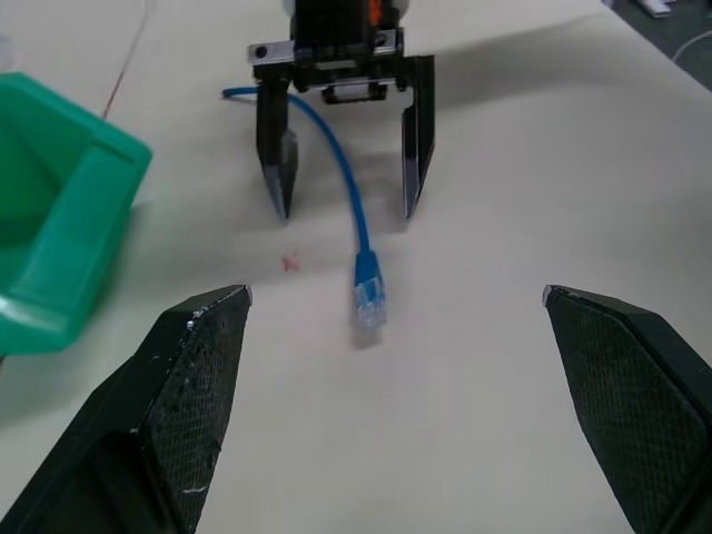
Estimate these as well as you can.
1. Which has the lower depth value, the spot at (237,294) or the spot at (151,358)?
the spot at (151,358)
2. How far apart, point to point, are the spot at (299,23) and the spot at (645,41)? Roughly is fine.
10 inches
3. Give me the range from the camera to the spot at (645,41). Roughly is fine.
11 inches
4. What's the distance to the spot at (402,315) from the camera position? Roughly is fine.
7 inches
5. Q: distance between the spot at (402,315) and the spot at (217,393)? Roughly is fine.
4 inches
